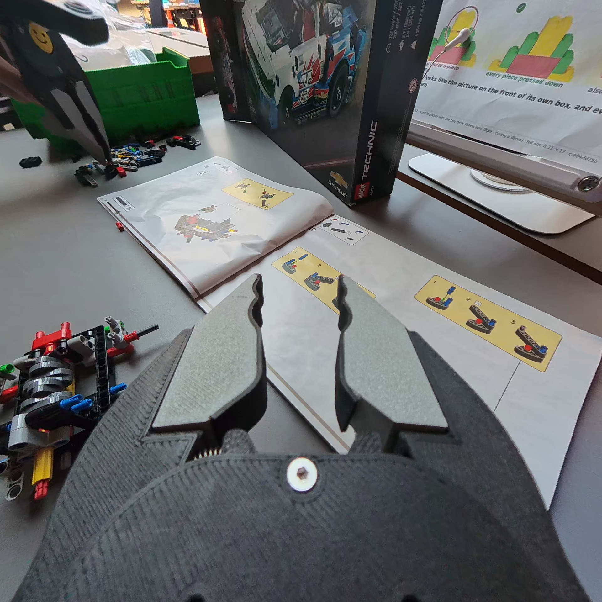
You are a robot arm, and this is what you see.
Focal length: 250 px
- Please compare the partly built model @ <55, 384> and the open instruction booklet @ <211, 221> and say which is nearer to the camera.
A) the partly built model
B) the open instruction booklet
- A
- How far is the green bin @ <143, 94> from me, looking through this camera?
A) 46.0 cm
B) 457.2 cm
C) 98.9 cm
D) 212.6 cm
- A
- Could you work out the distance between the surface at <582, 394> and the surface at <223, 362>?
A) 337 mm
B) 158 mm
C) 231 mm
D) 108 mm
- C
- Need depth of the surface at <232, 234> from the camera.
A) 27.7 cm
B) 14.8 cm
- A
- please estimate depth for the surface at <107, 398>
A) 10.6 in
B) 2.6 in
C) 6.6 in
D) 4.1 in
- C
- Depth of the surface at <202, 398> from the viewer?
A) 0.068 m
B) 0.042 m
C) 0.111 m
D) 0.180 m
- A
